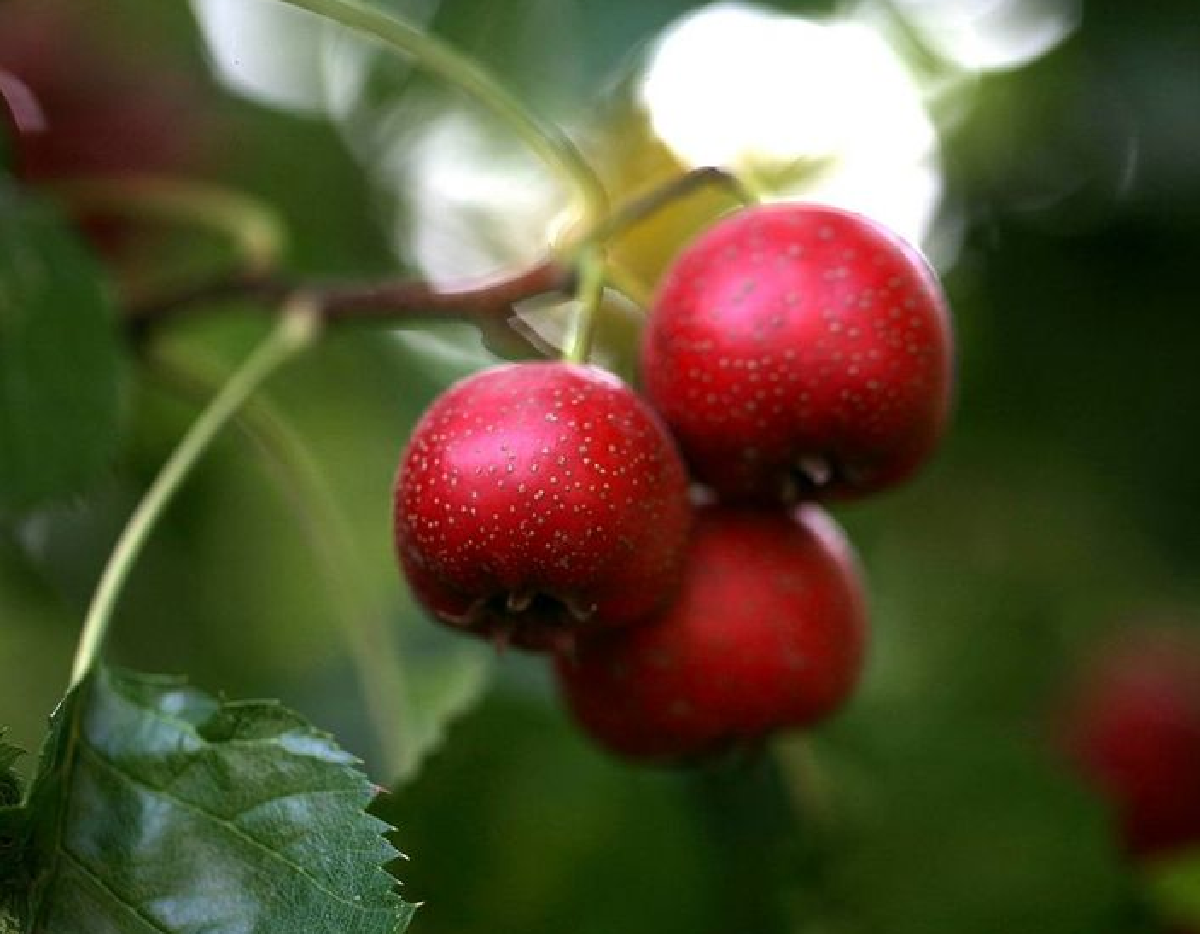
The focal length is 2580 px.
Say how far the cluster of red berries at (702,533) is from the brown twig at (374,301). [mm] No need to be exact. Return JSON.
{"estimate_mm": 25}
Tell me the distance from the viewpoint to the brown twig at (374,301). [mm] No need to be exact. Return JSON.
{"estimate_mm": 147}
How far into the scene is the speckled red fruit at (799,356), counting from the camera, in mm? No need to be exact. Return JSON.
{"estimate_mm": 126}
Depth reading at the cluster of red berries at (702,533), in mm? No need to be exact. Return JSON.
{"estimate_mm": 135}
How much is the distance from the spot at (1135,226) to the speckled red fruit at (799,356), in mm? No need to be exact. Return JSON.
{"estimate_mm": 95}
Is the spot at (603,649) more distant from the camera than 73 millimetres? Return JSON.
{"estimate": true}
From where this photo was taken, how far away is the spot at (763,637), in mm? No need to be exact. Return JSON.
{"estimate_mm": 132}
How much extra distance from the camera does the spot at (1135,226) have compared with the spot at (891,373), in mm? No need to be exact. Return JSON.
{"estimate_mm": 87}
